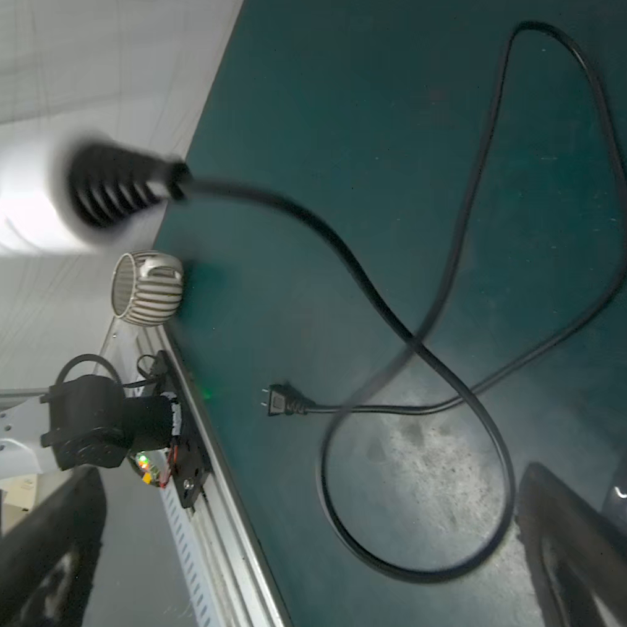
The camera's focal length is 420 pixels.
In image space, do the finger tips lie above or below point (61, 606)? above
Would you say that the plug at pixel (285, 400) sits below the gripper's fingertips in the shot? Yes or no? no
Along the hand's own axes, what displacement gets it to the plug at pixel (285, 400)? 22 mm to the left, 216 mm down, 244 mm forward
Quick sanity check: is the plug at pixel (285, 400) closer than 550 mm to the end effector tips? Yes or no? yes
